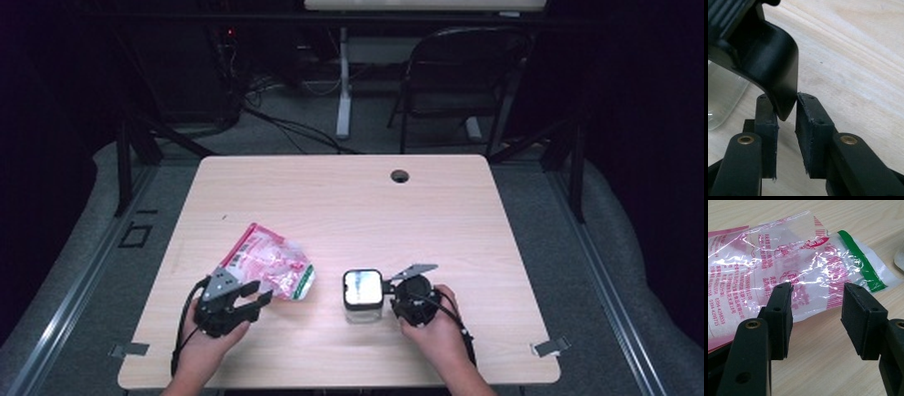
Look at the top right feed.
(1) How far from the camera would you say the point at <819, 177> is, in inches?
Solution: 3.2 inches
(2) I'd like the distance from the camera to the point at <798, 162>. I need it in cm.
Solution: 12.2 centimetres
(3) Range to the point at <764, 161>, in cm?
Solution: 7.4 centimetres
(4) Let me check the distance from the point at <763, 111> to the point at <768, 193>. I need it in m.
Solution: 0.060 metres
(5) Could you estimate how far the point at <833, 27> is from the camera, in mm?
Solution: 152 millimetres
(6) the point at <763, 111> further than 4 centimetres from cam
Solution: yes
